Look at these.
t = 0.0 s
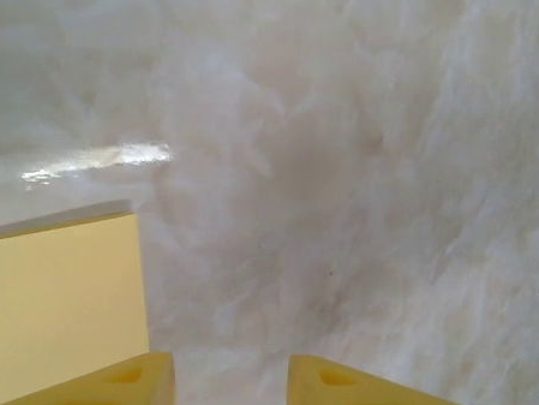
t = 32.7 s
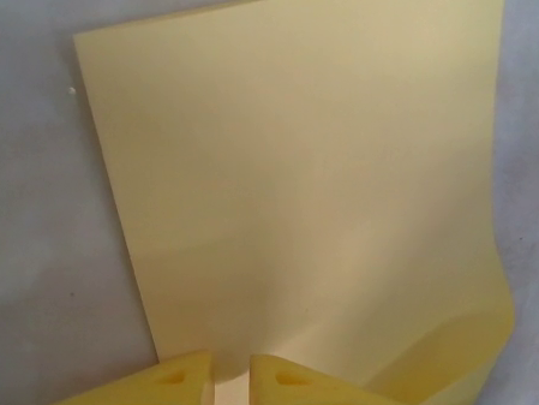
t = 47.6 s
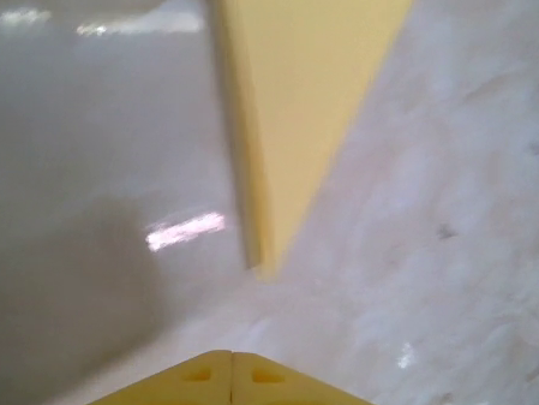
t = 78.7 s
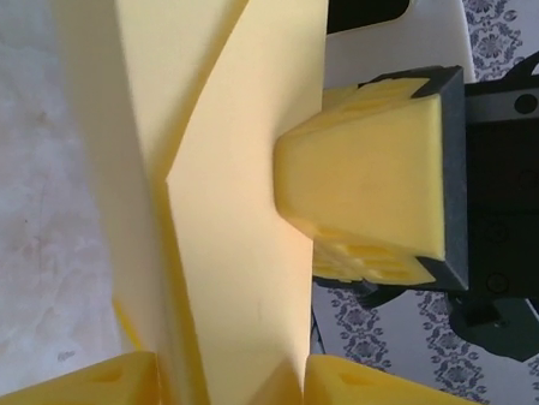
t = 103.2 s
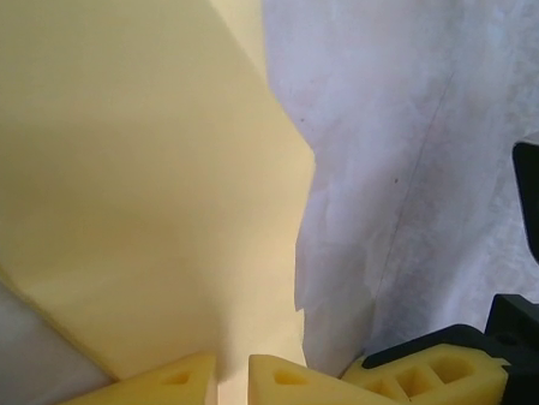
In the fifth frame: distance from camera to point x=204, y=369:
8.1 centimetres
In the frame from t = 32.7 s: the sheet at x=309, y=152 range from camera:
9.2 centimetres
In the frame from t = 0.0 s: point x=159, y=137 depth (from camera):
16.3 centimetres
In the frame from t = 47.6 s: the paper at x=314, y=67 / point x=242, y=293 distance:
5.4 centimetres
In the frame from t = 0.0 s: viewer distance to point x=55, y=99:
13.6 centimetres
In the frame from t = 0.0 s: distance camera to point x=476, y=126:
34.1 centimetres
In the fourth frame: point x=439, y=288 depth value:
11.8 centimetres
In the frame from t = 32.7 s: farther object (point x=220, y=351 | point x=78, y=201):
point x=220, y=351
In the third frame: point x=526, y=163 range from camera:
18.2 centimetres
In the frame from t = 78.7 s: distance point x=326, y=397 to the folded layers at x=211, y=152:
4.4 centimetres
